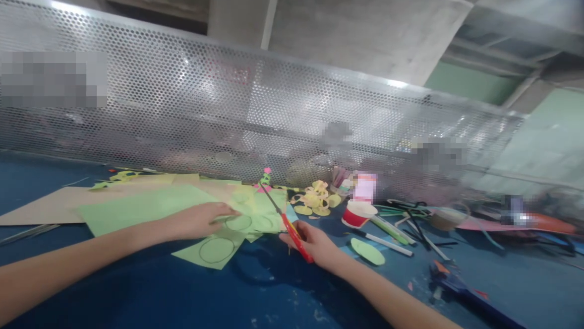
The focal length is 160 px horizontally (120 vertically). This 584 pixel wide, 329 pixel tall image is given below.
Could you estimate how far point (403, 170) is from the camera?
109.5 cm

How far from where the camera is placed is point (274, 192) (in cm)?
50.3

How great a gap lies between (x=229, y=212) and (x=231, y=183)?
0.721ft

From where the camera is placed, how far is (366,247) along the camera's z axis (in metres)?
0.34

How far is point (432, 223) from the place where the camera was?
54.1 centimetres

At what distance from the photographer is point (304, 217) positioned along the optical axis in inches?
16.21

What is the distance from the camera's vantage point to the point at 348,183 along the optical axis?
520 millimetres

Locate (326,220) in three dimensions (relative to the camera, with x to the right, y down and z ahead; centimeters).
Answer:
(9.1, 20.1, 42.0)

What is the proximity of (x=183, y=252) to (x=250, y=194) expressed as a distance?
0.24 meters

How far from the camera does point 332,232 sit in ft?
1.23

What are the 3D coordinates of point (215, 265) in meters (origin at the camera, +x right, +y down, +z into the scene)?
(-0.118, 0.205, 0.223)

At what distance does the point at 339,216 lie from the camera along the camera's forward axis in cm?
46.1

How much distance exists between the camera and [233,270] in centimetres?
22.2

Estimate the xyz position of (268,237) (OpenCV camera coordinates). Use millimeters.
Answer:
(-49, 200, 311)
